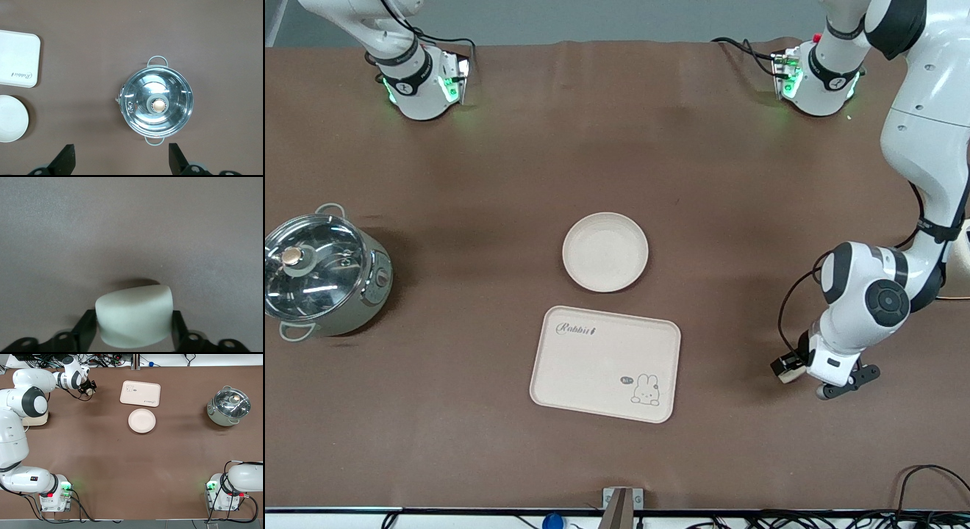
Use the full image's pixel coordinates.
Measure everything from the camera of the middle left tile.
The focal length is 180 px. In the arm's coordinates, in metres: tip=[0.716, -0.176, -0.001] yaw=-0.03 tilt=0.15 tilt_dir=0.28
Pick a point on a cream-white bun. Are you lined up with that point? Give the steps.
Cream-white bun: at (133, 316)
Where the gripper would land: (132, 325)
Error right in the picture ≈ -0.002 m
Error up in the picture ≈ 0.021 m
Picture right, in the arm's axes = (cos(yaw), sin(yaw)) = (cos(-0.03), sin(-0.03)) = (1.000, -0.030)
Picture up, in the arm's axes = (-sin(yaw), cos(yaw)) = (0.030, 1.000)
Move = error right × picture right + error up × picture up = -0.002 × (1.000, -0.030) + 0.021 × (0.030, 1.000) = (-0.001, 0.021) m
Target = tip + move = (0.716, -0.176) + (-0.001, 0.021) = (0.715, -0.155) m
Length of the move = √((-0.001)² + 0.021²) = 0.021 m
Lined up (within 0.02 m)? 0.021 ≥ 0.02, so no
